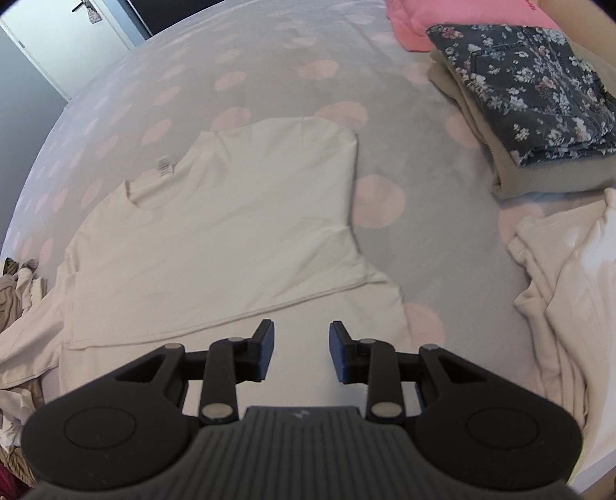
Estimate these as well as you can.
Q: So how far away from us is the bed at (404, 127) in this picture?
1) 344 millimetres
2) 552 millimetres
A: 1
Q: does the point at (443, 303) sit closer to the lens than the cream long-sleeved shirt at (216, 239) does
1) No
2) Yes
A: 2
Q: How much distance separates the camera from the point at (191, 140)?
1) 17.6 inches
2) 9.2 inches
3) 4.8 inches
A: 1
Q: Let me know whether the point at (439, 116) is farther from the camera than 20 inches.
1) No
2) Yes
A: 1
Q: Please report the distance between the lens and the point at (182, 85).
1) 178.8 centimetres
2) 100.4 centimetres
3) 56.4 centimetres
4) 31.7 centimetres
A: 3
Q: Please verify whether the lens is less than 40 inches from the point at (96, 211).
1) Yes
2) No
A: 1
